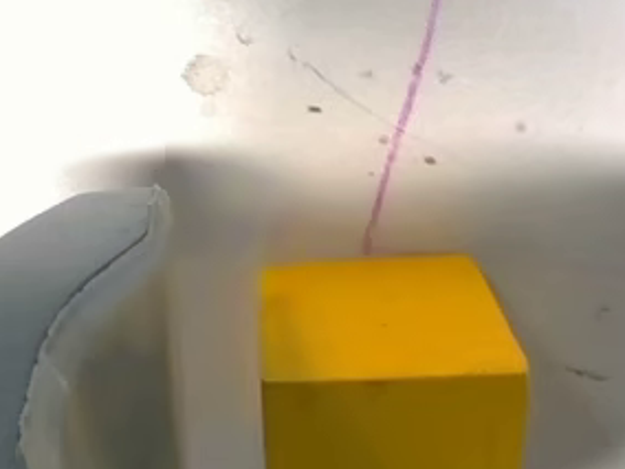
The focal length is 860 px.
how far is it pixel (23,203) to the yellow cube at (388,430)
Measure in cm. Answer in JSON. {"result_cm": 7.9}
Please tell me the depth of the yellow cube at (388,430) as seen from the camera. Measure in cm. Answer in JSON. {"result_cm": 13.3}
Where along the depth axis is pixel (229,265), counting from the camera? Measure in cm. Answer in JSON. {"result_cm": 16.7}
Work out how far pixel (401,404) is from the camera's viewpoint. Measure in cm. Answer in JSON. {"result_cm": 13.2}
